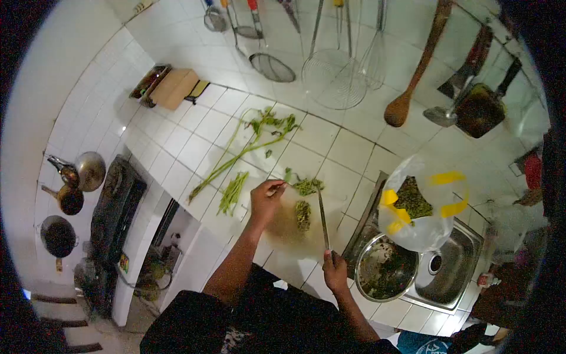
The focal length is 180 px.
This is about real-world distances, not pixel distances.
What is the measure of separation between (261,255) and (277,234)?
0.317ft

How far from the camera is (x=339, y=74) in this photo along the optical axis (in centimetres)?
43.8

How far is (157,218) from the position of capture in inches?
38.74

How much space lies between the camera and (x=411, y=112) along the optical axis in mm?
368

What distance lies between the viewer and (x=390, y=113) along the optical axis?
0.436 metres

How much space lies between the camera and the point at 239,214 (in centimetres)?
65.8

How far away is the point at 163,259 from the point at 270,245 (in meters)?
1.209

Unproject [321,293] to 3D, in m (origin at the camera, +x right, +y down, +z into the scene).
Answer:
(0.148, 0.405, 0.511)

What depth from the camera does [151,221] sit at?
95.3 centimetres

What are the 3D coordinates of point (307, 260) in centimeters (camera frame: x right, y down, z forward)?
(9.8, 29.0, 56.0)

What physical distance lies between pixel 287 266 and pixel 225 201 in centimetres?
33.2

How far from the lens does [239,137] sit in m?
0.751

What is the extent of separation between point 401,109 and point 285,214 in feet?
1.606

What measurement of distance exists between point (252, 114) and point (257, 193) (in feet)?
1.393

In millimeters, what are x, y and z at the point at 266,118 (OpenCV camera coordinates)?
(-50, -241, 756)

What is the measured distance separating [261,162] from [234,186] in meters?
0.141

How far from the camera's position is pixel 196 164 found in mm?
749

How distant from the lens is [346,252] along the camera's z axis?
1.783 ft
